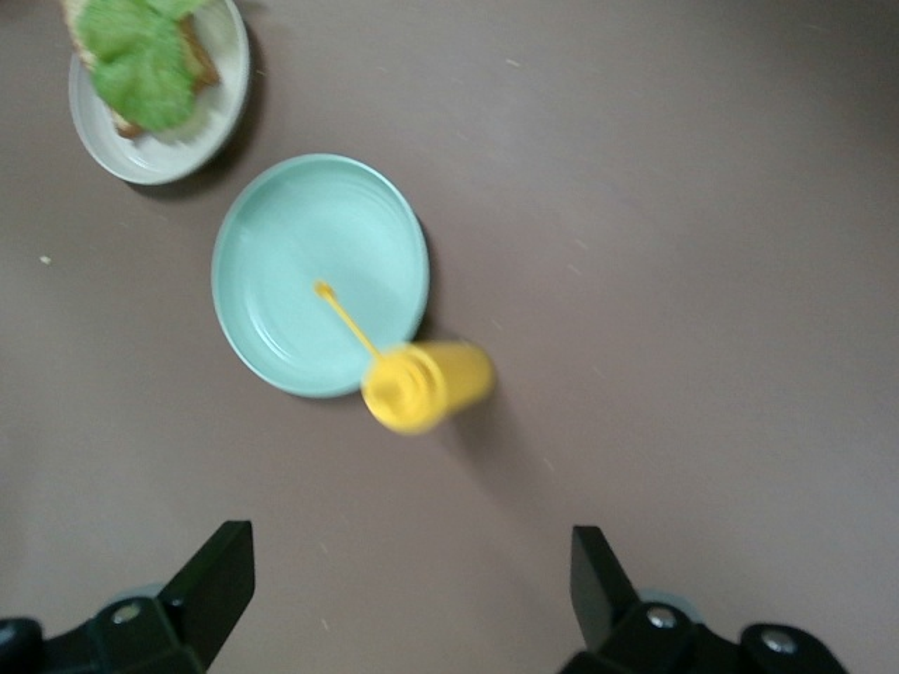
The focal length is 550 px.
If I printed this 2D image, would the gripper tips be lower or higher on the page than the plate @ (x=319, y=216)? lower
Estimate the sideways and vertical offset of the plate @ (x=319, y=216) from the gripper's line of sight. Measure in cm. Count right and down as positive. [-10.1, -12.9]
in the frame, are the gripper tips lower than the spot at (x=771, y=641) no
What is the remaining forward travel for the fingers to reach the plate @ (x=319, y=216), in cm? 32.3
